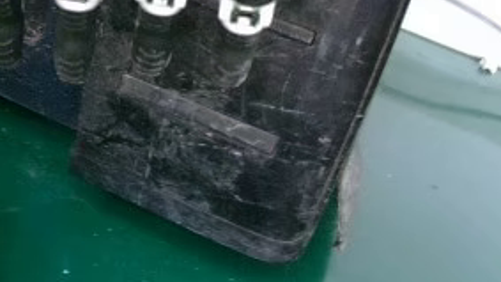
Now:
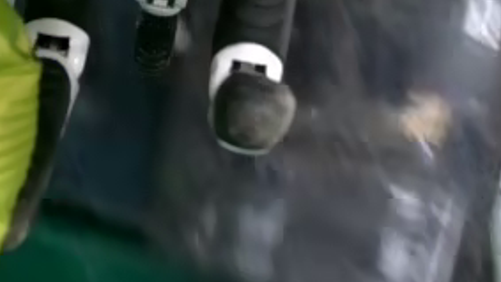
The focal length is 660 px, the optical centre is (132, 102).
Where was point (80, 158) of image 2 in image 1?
[35, 82]
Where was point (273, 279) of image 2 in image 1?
[155, 206]
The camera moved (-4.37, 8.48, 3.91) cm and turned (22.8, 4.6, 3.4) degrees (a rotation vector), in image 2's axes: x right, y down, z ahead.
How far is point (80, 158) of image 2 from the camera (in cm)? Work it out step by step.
Same point in image 1: (35, 82)
Lens distortion: small
Without the rotation = (35, 82) rotated by (-22.8, -4.6, -3.4) degrees = (-23, 366)
Disparity in y = 366 - 158 = 208 px
Pixels from centre = 366 - 102 = 264 px
Depth = (focal length · move down - pixels from centre · move ahead) / disparity = (660 · 8.48 - 264 · 3.91) / 208 = (5596.8 - 1032.24) / 208 = 4564.56 / 208 = 21.9 cm
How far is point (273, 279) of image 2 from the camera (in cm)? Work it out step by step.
Same point in image 1: (155, 206)
Lens distortion: too large to triangulate
Depth ≈ 17.6 cm
